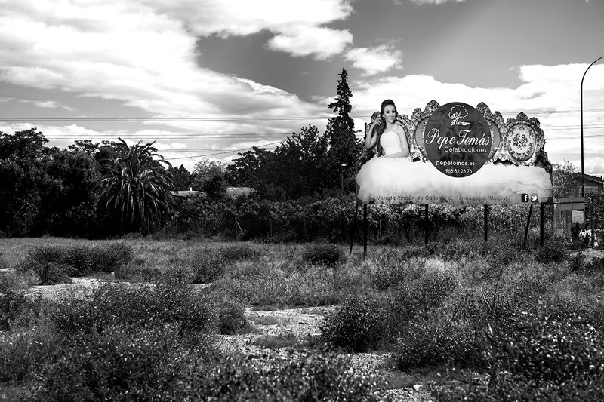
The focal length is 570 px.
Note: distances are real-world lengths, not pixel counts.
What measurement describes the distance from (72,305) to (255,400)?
470 cm

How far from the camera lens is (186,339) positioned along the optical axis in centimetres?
675

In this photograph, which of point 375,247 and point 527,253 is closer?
point 527,253

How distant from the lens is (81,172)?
45.5 m

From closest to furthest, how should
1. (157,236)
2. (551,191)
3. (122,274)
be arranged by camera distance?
(122,274) → (551,191) → (157,236)

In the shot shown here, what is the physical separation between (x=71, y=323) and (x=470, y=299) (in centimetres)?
575

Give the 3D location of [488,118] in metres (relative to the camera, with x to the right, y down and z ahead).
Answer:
(6.81, -3.01, 20.83)

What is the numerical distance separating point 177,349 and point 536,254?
15353mm

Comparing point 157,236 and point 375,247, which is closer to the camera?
point 375,247

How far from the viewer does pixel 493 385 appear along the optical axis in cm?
448

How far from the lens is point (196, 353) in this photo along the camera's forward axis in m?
6.07

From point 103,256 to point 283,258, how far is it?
5.95 meters

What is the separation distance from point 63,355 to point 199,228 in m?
32.0

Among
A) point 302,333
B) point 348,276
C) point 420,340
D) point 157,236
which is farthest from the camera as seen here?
point 157,236

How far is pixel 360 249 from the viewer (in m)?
23.8

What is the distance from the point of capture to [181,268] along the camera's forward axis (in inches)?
606

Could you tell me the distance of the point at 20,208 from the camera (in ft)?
151

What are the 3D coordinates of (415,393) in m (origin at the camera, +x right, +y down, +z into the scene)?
(1.23, 2.08, 6.14)

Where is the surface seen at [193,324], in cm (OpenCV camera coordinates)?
(-151, 173, 794)

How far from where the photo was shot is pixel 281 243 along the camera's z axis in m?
31.0

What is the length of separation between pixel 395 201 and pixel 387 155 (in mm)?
1666

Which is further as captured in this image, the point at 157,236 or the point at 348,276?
the point at 157,236

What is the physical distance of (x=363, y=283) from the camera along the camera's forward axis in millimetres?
13859
